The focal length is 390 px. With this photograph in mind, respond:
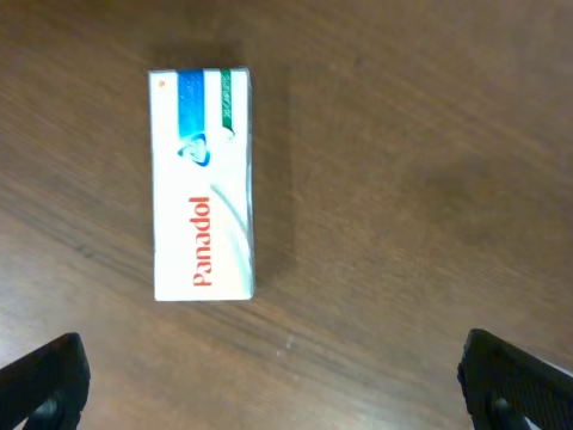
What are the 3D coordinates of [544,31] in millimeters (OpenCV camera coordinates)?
(155, -110, 234)

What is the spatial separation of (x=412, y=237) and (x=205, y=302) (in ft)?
0.421

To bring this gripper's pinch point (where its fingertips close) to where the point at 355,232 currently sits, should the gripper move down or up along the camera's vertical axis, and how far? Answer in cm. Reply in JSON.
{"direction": "up", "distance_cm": 2.4}

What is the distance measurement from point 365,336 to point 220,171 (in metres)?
0.128

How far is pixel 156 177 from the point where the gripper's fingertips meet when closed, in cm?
13.3

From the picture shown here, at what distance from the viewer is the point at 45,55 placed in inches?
8.90

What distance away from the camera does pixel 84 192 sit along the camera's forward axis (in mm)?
226

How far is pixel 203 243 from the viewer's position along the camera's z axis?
198mm

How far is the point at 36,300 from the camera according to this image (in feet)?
0.739

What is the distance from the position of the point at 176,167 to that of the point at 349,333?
5.40 inches

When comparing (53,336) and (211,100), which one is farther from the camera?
(53,336)

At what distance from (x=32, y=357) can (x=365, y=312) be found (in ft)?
0.605

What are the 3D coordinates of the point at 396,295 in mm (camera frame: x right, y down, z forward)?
(65, 48, 231)

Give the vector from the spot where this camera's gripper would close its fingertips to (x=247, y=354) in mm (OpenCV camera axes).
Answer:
(-20, 48, 134)

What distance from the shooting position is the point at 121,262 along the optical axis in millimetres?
227

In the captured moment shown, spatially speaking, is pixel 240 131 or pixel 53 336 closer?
pixel 240 131

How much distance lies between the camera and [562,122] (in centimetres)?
23.4

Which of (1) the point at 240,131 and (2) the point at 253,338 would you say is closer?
(1) the point at 240,131

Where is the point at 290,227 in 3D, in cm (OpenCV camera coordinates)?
(0.2, 0.7, 23.0)

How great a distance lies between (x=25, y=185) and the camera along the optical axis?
22.5cm

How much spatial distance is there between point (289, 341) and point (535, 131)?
19.3cm

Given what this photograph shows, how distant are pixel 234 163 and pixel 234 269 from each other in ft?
0.179

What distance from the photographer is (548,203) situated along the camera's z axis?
234 millimetres

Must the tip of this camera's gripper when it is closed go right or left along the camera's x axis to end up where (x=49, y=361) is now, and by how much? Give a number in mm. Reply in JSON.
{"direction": "left", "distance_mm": 47}

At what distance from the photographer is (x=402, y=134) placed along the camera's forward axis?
0.232 meters
